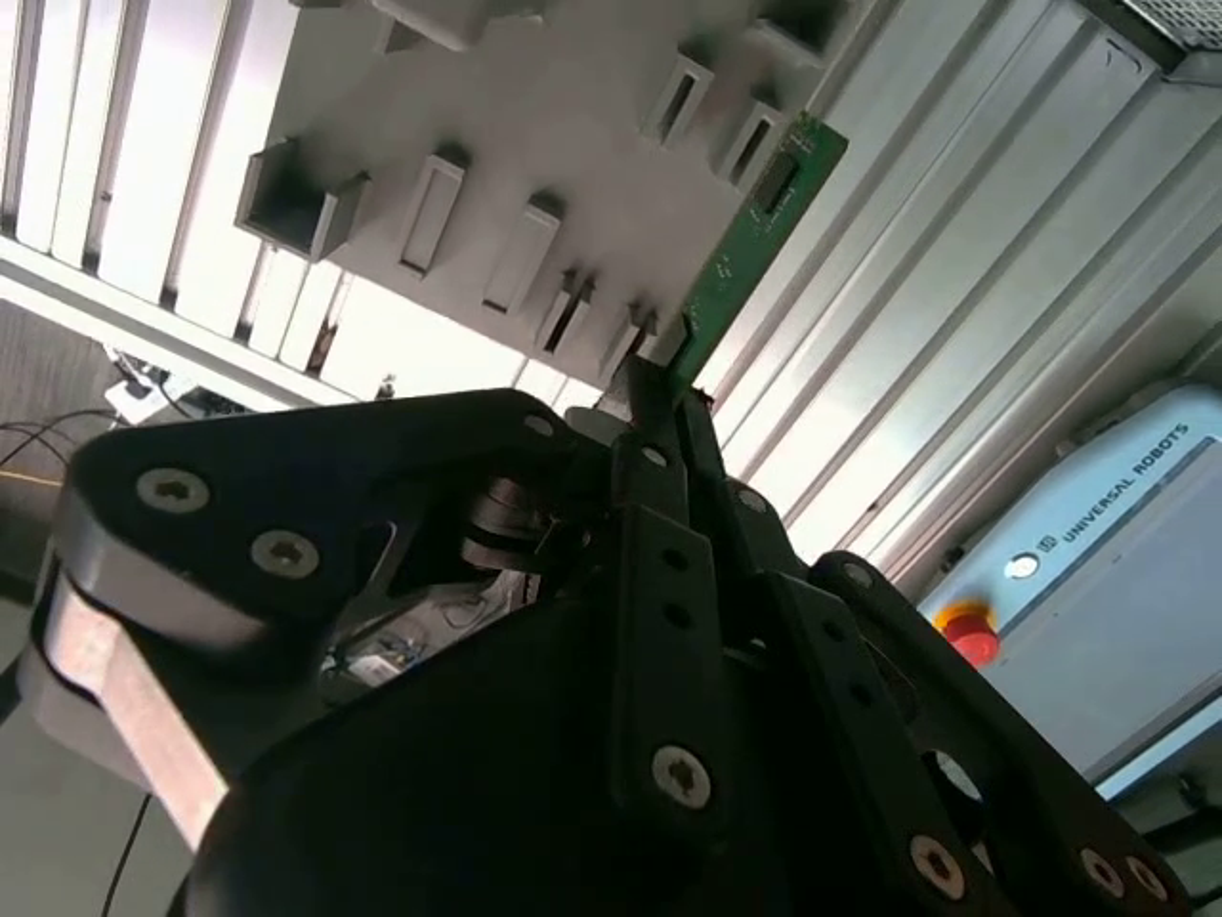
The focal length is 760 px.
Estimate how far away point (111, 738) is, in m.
0.080
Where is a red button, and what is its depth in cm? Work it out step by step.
Location: (969, 631)
Edges: (956, 618), (993, 659)
Apparent span = sqrt((993 - 956)^2 + (659 - 618)^2) = 55 px
Actual span ≈ 3.1 cm
Depth = focal length * actual span / apparent span = 760 * 3.1 / 55 = 42.8 cm
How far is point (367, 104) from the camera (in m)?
0.329
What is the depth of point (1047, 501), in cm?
39.0
